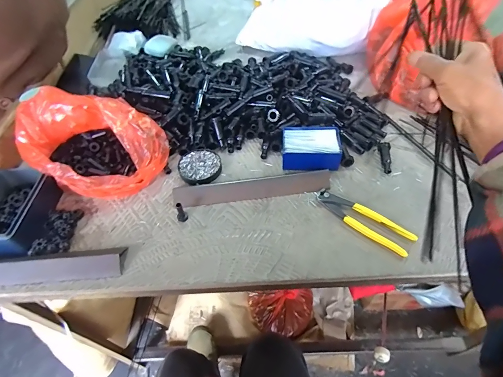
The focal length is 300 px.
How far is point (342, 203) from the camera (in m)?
0.488
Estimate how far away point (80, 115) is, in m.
0.493
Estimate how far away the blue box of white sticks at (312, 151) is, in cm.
58.8
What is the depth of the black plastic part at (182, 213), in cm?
51.2
